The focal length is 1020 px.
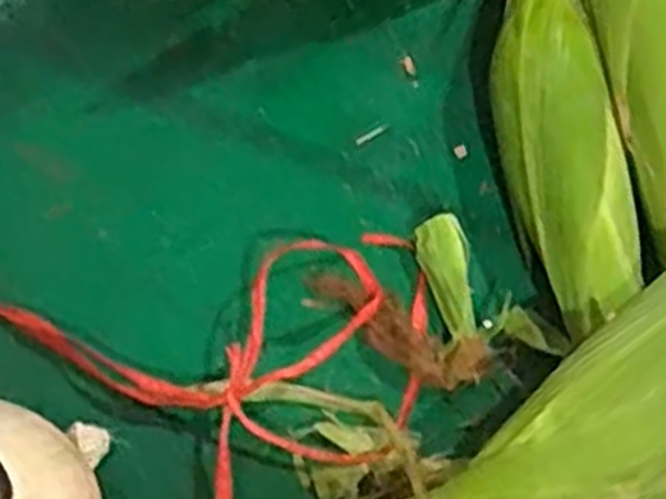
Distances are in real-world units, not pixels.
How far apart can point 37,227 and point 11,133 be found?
0.069m

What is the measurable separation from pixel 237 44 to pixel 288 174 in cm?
9.4

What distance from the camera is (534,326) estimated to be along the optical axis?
52.1 centimetres

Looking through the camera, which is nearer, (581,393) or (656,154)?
(581,393)

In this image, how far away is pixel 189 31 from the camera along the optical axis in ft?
2.031

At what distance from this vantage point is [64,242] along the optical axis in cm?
57.3

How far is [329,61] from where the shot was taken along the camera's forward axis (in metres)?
0.610

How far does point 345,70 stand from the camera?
0.607 meters

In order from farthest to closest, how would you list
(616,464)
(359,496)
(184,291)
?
(184,291) > (359,496) > (616,464)

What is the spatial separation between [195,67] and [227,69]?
19mm

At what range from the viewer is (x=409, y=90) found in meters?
0.595

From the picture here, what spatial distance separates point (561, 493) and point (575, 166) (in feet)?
0.550

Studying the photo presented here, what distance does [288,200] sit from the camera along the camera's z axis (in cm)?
57.4

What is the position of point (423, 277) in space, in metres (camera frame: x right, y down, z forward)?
(0.048, 0.015, 0.544)

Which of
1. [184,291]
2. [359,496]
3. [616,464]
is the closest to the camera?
[616,464]

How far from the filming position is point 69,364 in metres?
0.544

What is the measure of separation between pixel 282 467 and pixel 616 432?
6.89 inches

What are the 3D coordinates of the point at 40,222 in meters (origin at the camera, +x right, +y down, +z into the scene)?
(-0.164, -0.015, 0.579)

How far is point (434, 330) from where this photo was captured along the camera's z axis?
53.6 cm

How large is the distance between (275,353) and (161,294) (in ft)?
0.238

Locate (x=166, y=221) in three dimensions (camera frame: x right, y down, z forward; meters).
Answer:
(-0.093, -0.016, 0.574)

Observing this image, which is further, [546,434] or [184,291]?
[184,291]

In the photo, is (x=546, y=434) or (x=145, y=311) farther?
(x=145, y=311)
